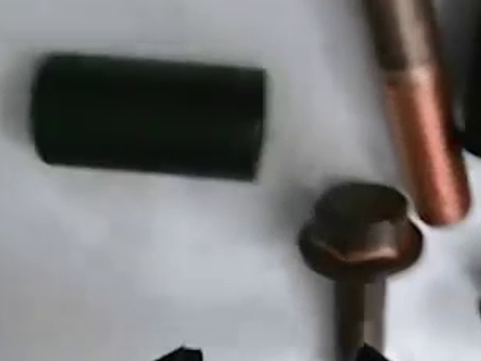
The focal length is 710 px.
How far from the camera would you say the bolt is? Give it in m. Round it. around 0.13 metres
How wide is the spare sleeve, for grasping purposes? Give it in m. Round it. around 0.02 metres
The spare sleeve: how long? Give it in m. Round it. around 0.04 metres
